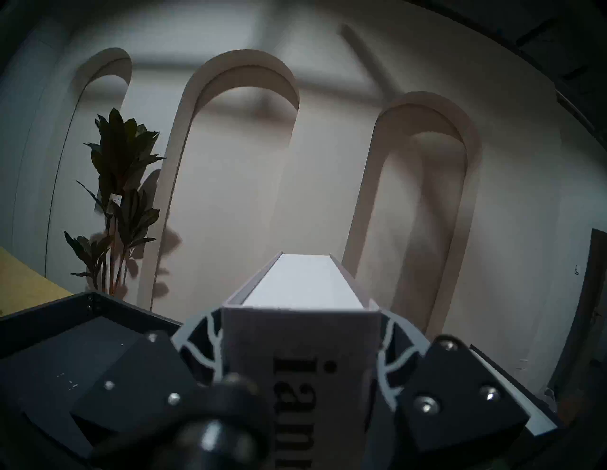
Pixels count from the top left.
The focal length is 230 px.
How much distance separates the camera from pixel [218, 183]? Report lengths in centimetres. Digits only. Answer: 162.7
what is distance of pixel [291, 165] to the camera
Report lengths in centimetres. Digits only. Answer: 142.1
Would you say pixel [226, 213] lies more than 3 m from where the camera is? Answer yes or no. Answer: no
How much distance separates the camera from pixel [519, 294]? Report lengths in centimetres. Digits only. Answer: 140.8
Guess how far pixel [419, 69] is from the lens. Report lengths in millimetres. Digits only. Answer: 1376
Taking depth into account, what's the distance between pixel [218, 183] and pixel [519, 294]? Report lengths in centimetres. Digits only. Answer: 233.1
